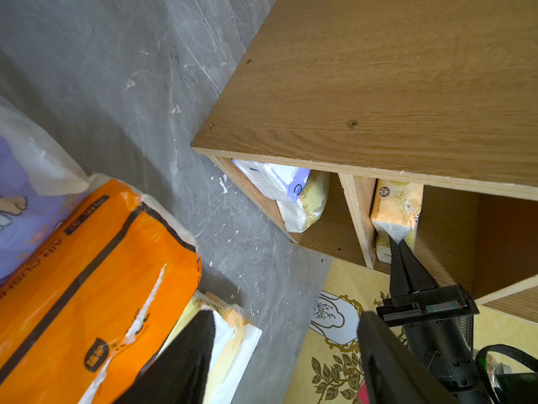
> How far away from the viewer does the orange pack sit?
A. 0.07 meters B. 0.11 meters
B. 0.11 meters
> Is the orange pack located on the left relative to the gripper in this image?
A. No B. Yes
B. Yes
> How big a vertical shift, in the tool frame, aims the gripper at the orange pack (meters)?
down 0.02 meters
